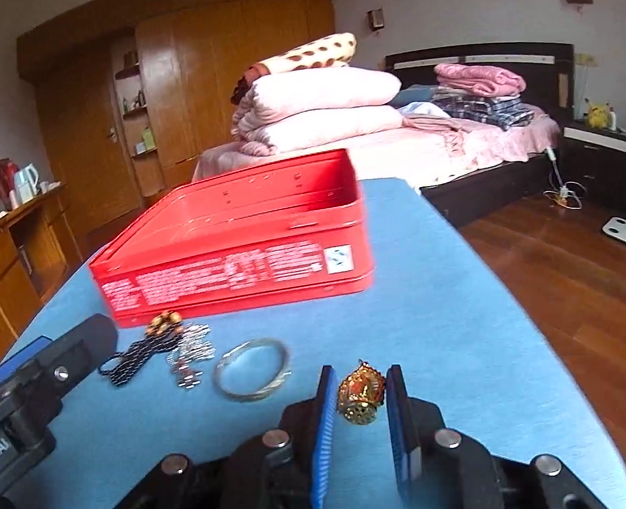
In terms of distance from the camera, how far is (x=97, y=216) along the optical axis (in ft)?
10.940

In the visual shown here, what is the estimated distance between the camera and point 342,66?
4.183 ft

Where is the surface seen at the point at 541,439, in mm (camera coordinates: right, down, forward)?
(102, 82, 106)

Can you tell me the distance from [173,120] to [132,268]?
11.076ft

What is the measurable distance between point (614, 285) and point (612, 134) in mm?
1028

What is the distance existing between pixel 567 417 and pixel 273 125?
1267mm

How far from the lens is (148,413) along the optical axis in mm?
174

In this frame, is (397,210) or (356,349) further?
(397,210)

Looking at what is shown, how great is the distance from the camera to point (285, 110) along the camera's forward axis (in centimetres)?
114.9

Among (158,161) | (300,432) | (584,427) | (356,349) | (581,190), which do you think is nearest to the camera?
(300,432)

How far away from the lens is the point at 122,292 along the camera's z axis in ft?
0.834

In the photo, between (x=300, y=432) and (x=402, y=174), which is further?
(x=402, y=174)

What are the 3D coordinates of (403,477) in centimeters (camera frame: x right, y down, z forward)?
(2.0, 5.1, 6.2)

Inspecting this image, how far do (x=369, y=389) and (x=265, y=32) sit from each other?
3969 mm

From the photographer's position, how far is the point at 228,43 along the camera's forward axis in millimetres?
2969

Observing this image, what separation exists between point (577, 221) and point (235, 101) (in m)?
1.776

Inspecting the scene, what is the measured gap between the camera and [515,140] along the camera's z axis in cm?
143.2

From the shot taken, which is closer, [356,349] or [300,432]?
[300,432]

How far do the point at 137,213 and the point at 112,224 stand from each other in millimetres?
350

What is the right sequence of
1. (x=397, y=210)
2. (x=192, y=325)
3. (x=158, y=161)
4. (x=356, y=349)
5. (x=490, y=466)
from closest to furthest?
(x=490, y=466) < (x=356, y=349) < (x=192, y=325) < (x=397, y=210) < (x=158, y=161)

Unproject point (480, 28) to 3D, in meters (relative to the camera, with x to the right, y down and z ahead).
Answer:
(1.226, -1.880, 1.963)

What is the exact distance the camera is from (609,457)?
3.21 inches

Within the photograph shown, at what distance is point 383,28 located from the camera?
2827 mm
